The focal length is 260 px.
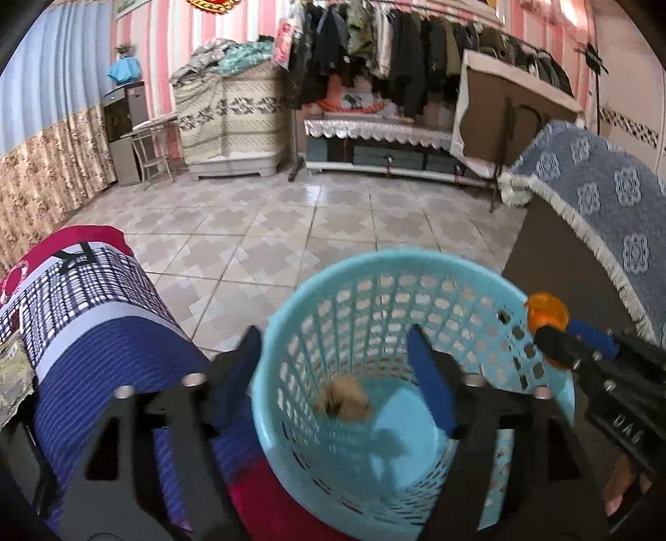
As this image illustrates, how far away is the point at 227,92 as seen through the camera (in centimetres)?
130.7

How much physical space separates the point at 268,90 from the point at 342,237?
1105mm

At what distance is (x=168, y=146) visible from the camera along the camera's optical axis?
184.5 centimetres

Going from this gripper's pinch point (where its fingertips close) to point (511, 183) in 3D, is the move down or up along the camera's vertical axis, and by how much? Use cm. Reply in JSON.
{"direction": "up", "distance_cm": 26.5}

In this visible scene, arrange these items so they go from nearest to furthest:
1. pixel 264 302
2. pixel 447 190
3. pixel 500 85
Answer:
pixel 264 302 < pixel 500 85 < pixel 447 190

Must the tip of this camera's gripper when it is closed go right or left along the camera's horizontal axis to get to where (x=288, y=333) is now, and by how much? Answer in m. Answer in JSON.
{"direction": "left", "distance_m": 0.032}

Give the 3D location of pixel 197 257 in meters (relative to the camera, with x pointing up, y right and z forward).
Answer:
(0.031, -0.598, 1.027)

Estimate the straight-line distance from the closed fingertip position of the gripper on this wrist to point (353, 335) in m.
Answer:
0.159

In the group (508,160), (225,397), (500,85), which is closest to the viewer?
(225,397)

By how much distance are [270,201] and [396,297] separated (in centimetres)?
130.3

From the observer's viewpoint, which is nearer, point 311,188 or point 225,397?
point 225,397

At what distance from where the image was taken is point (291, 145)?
1.852 metres

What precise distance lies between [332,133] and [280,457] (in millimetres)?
1780

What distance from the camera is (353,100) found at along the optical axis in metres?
1.704

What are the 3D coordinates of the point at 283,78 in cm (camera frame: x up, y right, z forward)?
(124.4, -33.0, 136.0)

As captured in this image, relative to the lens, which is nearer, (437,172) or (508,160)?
(508,160)

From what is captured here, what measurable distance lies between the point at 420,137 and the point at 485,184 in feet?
2.158

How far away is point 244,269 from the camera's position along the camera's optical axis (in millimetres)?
975

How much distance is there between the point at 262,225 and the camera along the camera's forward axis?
1.223 meters

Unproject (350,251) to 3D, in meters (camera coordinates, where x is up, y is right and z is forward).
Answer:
(0.058, 0.075, 1.081)

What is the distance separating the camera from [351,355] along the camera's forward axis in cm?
29.8

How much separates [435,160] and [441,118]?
0.432 meters

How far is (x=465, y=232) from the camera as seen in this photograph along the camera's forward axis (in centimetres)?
123.6

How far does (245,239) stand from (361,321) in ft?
3.194

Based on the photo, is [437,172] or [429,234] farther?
[437,172]

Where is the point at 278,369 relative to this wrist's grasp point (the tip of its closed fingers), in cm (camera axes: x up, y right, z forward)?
(-3.5, -3.6, 2.8)

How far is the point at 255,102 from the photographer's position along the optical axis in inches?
54.17
